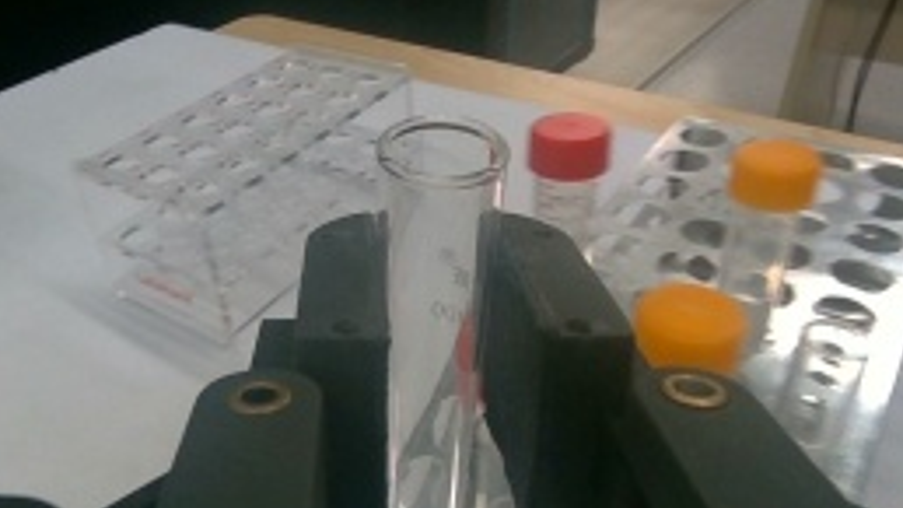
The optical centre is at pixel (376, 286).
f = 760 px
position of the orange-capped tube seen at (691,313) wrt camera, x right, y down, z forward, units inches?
(2.4, 0.2, 5.8)
